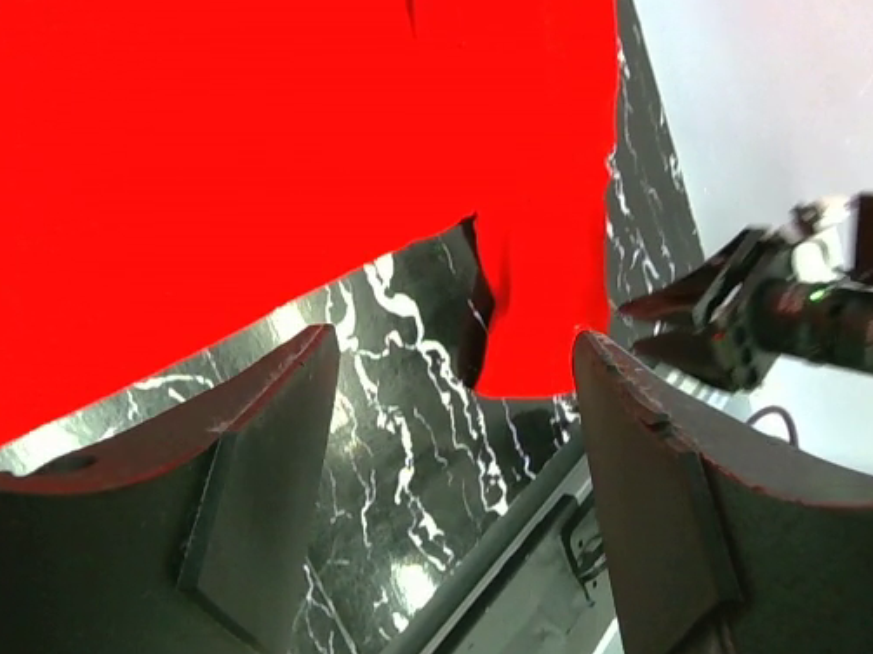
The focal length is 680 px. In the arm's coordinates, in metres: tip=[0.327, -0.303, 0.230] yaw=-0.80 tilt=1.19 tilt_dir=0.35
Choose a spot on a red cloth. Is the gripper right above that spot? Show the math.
Red cloth: at (192, 101)
Going straight down, the gripper lands at: (109, 345)
Offset right in the picture ≈ 0.027 m
Offset up in the picture ≈ 0.118 m
Picture right, in the arm's axes = (cos(yaw), sin(yaw)) = (cos(-0.80), sin(-0.80)) = (0.697, -0.717)
Picture up, in the arm's axes = (-sin(yaw), cos(yaw)) = (0.717, 0.697)
Move = offset right × picture right + offset up × picture up = 0.027 × (0.697, -0.717) + 0.118 × (0.717, 0.697) = (0.103, 0.063) m
New position = tip + move = (0.327, -0.303) + (0.103, 0.063) = (0.430, -0.240) m
Distance to move = √(0.103² + 0.063²) = 0.121 m
Lined up (within 0.02 m)? 0.121 ≥ 0.02, so no
